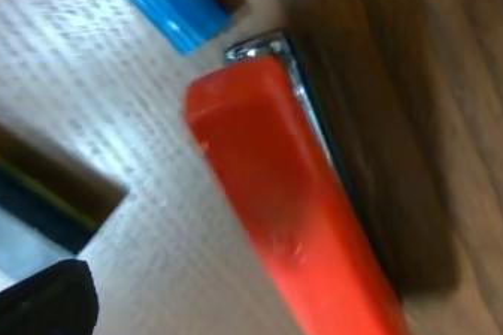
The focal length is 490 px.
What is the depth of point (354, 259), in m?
0.102
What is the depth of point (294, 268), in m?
0.101
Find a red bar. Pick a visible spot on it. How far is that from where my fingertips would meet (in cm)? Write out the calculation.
Where the fingertips would meet: at (319, 288), depth ≈ 9.5 cm
Red bar: at (247, 118), depth ≈ 8.5 cm
Ahead = object depth − fingertip depth = 8.5 − 9.5 = -1.0 cm
Right of the fingertips ≈ -1.3 cm
Down from the fingertips ≈ -3.3 cm
Straight-line distance = √(ahead² + right² + down²) = √((-1.0)² + (-1.3)² + (-3.3)²) = 3.7 cm
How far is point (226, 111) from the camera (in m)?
0.085
